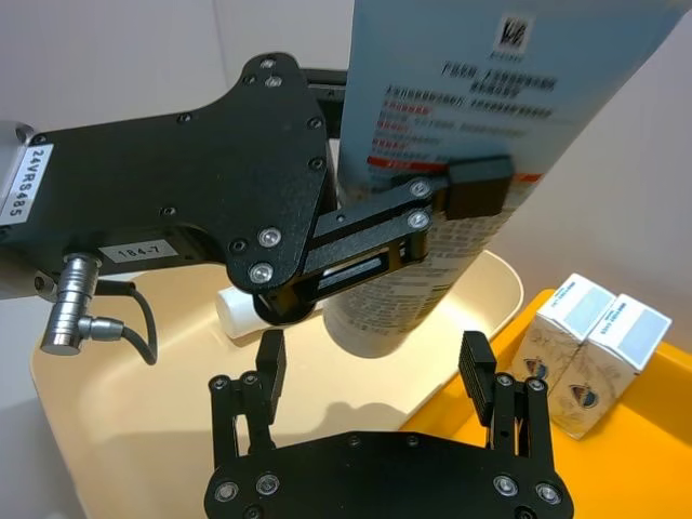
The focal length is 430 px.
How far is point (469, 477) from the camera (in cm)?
9.4
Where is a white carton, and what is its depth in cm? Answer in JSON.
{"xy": [619, 348], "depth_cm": 27.4}
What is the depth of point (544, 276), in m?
0.385
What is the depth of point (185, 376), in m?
0.384
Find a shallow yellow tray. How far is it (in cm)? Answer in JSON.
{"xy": [628, 469], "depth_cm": 31.5}
